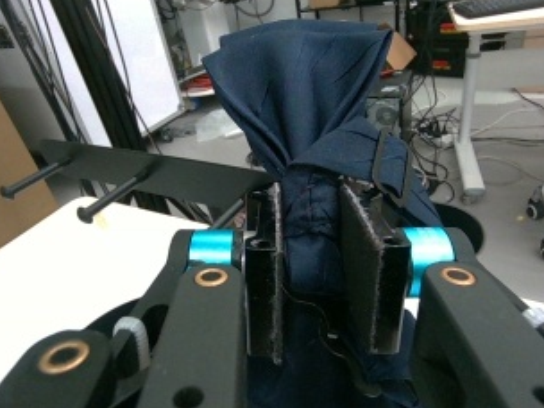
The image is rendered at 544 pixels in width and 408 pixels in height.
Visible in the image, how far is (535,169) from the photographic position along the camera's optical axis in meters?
1.552

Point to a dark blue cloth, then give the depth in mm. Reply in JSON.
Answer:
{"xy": [306, 95], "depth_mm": 122}

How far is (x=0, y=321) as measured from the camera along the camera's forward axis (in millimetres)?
391

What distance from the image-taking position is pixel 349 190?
98 millimetres

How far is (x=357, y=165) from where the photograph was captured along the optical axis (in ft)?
0.339

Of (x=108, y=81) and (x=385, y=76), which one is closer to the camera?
(x=108, y=81)

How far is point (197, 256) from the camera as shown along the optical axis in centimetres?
8.2

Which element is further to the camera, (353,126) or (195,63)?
(195,63)

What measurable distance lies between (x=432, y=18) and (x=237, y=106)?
2.622 metres

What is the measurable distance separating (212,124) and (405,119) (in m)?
1.201

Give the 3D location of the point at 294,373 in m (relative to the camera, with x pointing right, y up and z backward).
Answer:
(0.006, -0.044, -0.102)

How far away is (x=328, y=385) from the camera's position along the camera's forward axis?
0.101m

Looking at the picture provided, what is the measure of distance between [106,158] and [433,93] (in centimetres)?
242.7

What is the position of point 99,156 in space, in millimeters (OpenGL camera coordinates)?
(-95, 26, -213)

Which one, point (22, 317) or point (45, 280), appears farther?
point (45, 280)

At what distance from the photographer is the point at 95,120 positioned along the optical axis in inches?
49.23

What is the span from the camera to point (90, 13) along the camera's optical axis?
106.4cm

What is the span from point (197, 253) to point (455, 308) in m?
0.050
